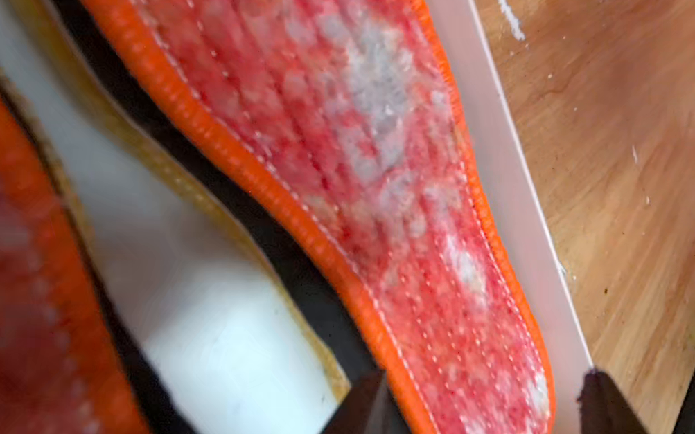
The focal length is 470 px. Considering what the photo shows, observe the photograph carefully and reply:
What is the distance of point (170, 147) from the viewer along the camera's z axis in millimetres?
108

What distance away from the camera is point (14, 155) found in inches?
3.51

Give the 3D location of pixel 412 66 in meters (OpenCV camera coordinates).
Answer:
(0.018, -0.039, 0.126)

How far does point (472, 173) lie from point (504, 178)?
0.56 inches

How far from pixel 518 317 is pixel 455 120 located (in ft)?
0.231

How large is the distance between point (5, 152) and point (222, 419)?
0.259 feet

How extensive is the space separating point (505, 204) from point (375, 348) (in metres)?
0.059

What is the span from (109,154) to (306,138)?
0.042 m

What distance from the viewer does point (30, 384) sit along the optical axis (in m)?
0.094

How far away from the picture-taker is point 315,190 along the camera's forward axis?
0.116m

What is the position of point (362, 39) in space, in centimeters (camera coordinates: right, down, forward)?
(0.4, -4.3, 11.8)

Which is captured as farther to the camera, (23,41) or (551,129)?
(551,129)

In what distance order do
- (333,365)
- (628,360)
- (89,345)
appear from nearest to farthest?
(89,345) < (333,365) < (628,360)

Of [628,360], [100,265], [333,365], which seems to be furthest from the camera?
[628,360]

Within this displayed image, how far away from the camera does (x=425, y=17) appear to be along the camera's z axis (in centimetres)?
12.6

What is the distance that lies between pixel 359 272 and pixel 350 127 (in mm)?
34

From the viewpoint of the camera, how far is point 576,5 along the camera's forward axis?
21.7 cm

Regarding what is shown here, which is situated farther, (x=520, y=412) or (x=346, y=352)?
(x=520, y=412)

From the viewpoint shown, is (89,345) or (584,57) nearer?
(89,345)

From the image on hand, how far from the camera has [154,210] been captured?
0.126 metres

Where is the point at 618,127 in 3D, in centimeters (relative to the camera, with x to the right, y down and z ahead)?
(16.2, -4.9, 24.9)

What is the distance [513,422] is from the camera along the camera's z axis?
164mm

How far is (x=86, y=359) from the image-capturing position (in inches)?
3.88
